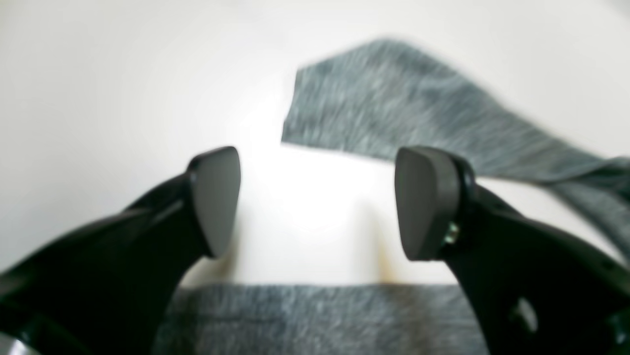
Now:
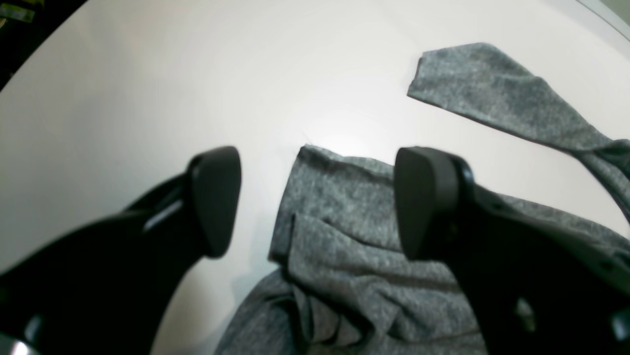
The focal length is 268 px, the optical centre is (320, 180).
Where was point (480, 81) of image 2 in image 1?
[388, 98]
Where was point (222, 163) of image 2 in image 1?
on the gripper
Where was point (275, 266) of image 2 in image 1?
out of view
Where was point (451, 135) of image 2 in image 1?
[346, 208]
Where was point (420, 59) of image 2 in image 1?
[295, 83]
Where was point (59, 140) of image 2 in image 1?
out of view
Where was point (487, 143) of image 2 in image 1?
hidden
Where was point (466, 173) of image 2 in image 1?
on the gripper
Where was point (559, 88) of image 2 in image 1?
[505, 82]
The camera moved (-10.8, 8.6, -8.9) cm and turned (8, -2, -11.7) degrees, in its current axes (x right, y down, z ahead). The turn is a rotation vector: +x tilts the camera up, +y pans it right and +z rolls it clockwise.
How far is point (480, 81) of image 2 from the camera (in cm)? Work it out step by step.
Same point in image 1: (388, 98)
Lens distortion: small
Corrected for the turn = (388, 98) rotated by (-8, 2, 11.7) degrees = (407, 153)
Shift in x = 407 − 480 = -73 px
Pixels from centre = 407 − 320 = 87 px
Depth = (focal length × move right − pixels from centre × move ahead) / shift = (268 × (-10.8) − 87 × (-8.9)) / (-73) = (-2894.4 − (-774.3)) / (-73) = -2120.1 / (-73) = 29.0 cm
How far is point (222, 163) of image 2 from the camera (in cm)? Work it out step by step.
Same point in image 1: it moves with the camera, so can't triangulate
Estimated depth ≈ 8.9 cm
